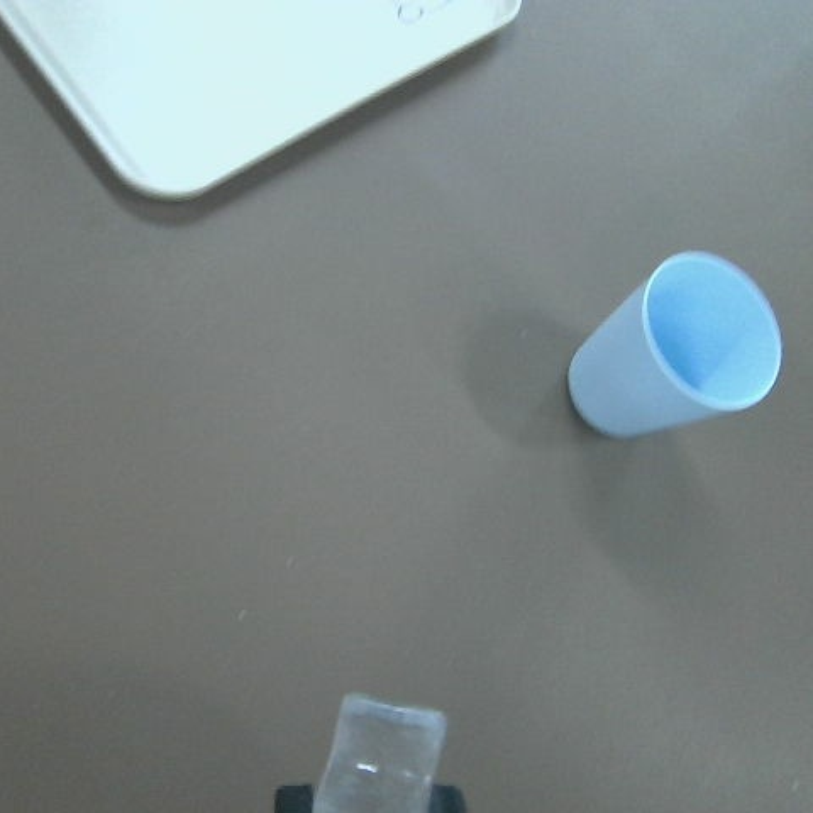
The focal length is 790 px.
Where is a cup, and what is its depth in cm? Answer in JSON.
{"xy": [690, 348], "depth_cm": 42.4}
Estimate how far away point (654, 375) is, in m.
0.368
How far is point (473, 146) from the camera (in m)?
0.482
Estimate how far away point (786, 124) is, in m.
0.562
